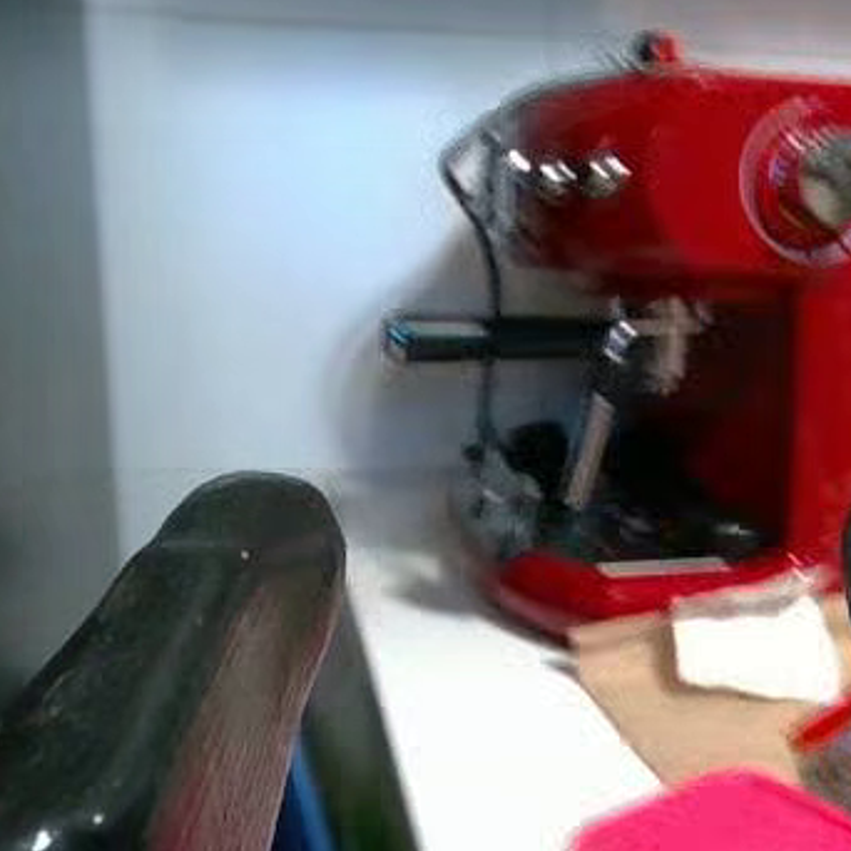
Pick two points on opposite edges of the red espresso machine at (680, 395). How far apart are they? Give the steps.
Actual size ≈ 24.8 cm
Edge pixels: (652, 607), (725, 70)
Apparent size = √((725 - 652)² + (607 - 70)²) = 542 px
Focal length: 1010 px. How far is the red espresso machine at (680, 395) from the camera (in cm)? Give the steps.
Distance from the camera = focal length · actual size / apparent size = 1010 · 24.8 / 542 = 46.2 cm
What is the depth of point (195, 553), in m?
0.08
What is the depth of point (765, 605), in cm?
46.9
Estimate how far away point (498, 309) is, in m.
0.53
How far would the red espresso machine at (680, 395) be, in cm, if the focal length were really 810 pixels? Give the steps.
Distance from the camera = focal length · actual size / apparent size = 810 · 24.8 / 542 = 37.1 cm
